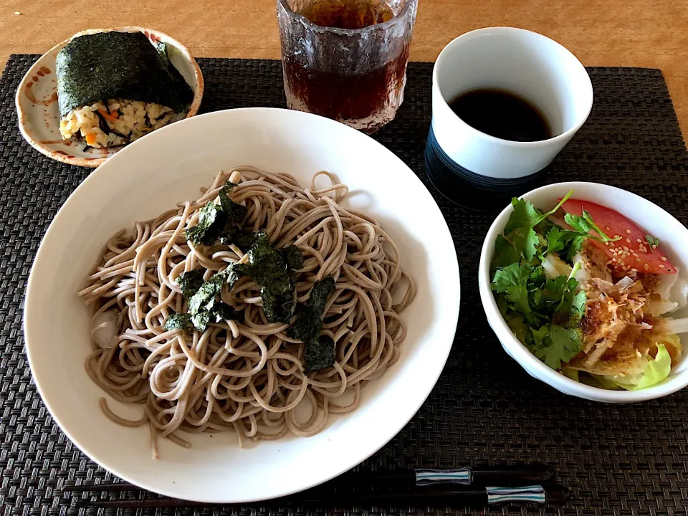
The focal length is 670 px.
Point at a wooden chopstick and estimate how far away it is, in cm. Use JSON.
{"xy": [356, 499], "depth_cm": 30.5}
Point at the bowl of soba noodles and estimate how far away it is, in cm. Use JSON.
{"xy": [242, 305], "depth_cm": 32.1}
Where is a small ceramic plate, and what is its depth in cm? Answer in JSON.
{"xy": [48, 110], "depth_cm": 40.3}
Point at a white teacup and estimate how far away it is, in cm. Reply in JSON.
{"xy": [520, 76], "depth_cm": 36.9}
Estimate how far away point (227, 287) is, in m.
0.314
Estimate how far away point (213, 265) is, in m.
0.325
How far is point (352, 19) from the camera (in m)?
0.384
